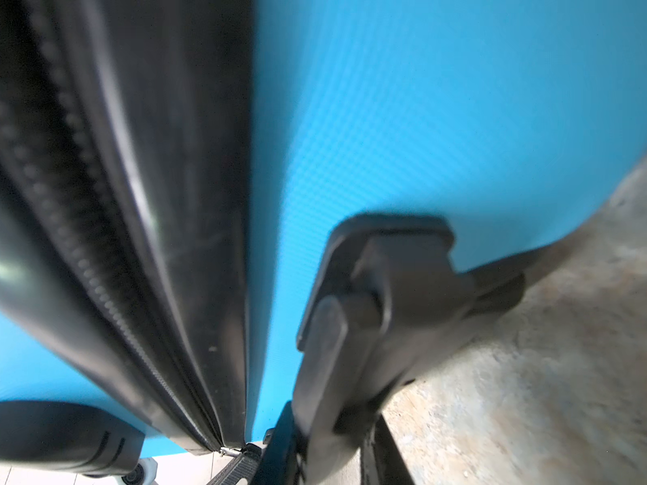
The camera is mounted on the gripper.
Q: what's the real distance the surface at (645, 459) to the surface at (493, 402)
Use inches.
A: 1.6in
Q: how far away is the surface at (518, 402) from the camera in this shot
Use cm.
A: 8.6cm
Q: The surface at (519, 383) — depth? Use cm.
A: 8.7cm
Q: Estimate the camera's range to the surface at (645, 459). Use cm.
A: 5.7cm
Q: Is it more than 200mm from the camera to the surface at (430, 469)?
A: No
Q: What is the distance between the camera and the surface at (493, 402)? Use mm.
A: 96mm
